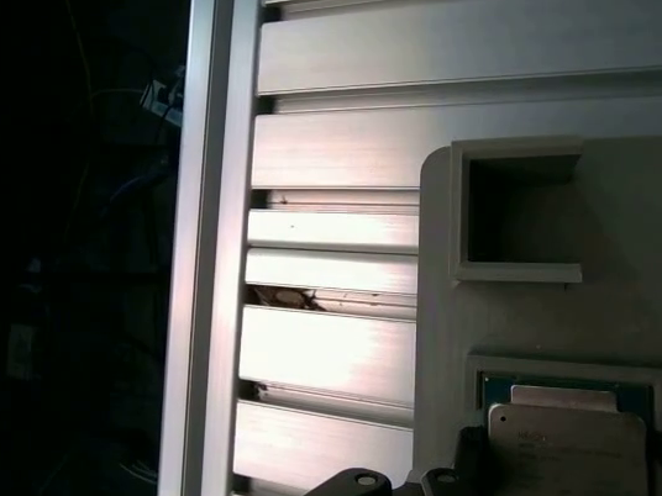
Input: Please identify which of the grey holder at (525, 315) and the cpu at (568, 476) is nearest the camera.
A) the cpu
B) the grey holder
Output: A
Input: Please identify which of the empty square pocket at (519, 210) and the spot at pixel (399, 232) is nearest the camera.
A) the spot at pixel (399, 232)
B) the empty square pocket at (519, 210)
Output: B
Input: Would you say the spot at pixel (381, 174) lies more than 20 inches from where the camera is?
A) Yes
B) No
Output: B
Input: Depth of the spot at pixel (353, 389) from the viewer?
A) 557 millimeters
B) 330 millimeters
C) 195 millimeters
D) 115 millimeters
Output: C
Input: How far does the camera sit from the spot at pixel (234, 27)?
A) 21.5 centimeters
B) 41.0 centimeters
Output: A
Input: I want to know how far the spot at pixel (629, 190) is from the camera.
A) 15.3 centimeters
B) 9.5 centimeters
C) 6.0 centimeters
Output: A
